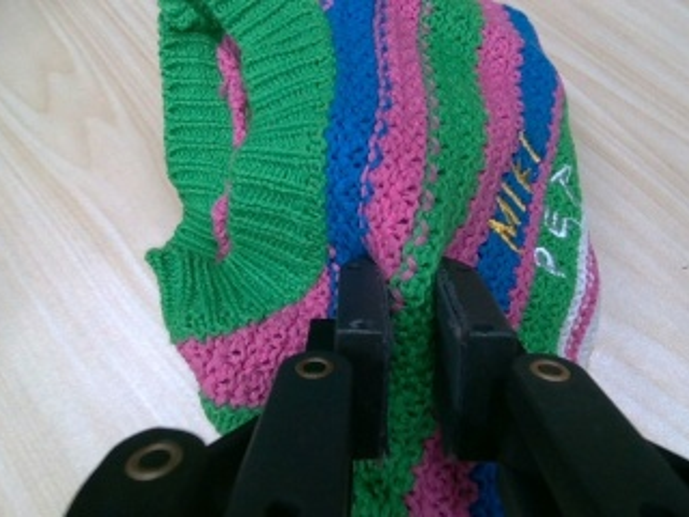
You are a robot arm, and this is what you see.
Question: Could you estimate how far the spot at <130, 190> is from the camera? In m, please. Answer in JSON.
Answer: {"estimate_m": 0.211}

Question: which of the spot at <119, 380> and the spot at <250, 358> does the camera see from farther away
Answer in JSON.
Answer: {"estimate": "spot at <119, 380>"}

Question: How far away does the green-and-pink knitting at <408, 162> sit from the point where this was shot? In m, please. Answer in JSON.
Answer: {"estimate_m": 0.098}

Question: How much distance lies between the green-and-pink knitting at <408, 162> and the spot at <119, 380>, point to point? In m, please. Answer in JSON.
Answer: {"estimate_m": 0.153}

